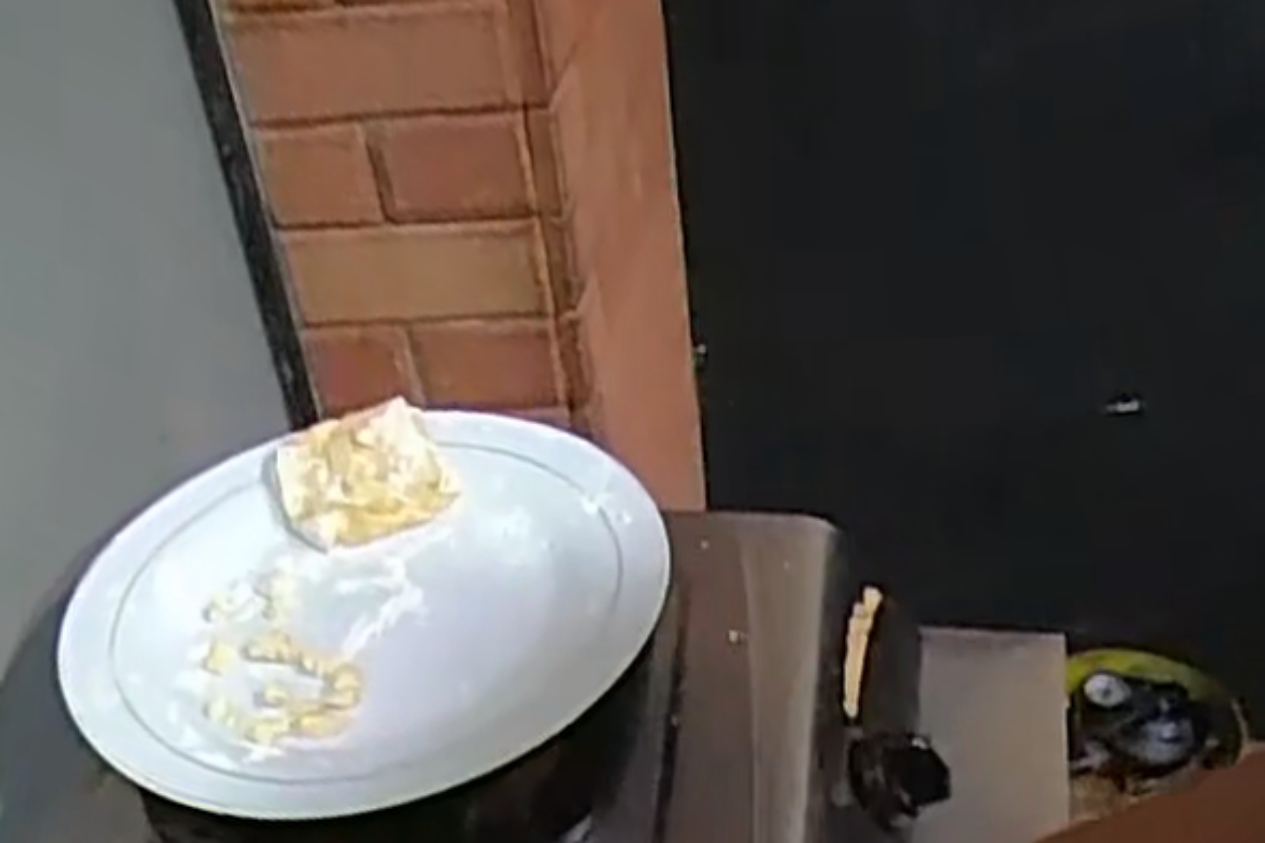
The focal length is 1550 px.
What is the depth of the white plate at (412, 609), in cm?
67.7
